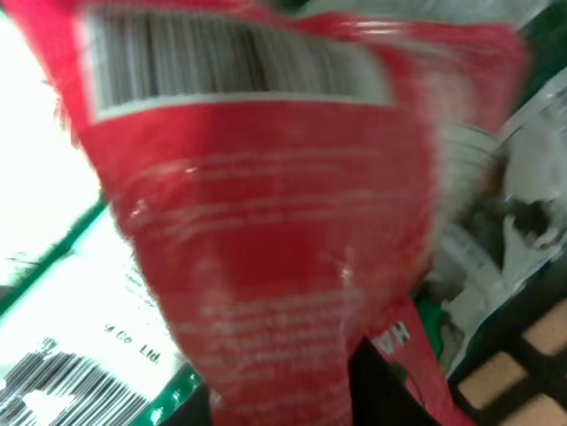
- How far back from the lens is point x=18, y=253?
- About 11.8 centimetres
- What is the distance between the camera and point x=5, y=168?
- About 11.3 centimetres
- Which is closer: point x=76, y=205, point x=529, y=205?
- Point x=76, y=205
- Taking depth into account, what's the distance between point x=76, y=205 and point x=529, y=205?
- About 15.1 centimetres
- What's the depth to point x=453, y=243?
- About 13.4 centimetres
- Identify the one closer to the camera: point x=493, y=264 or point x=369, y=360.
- Point x=369, y=360
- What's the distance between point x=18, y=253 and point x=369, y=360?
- About 10.8 centimetres
